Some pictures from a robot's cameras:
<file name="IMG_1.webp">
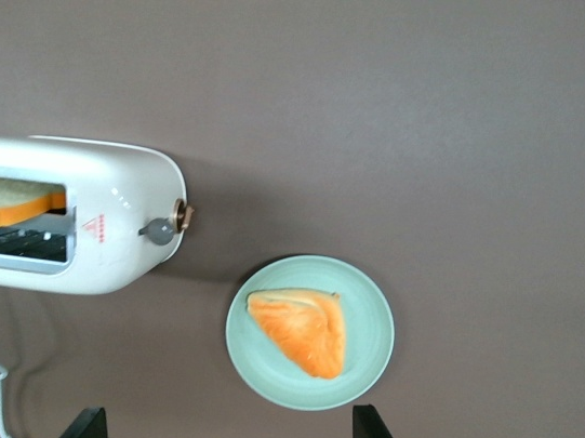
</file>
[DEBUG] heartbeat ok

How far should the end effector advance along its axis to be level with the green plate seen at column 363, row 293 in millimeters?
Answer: The green plate seen at column 363, row 293 is 336 mm ahead.
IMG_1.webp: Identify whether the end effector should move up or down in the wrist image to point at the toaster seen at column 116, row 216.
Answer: Shift up.
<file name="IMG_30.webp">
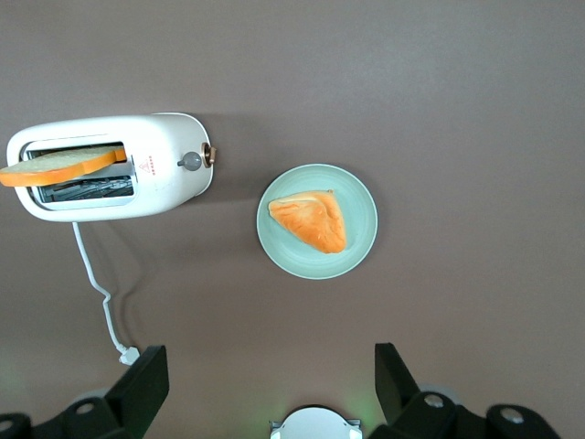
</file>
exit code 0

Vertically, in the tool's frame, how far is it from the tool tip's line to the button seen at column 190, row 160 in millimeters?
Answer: 91 mm up in the wrist view.
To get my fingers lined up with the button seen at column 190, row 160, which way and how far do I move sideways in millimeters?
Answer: It's 124 mm to the left.
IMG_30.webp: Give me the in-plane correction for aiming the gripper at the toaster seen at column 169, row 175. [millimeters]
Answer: Shift 148 mm to the left and 73 mm up.
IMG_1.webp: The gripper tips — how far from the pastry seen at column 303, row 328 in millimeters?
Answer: About 319 mm from the pastry seen at column 303, row 328.
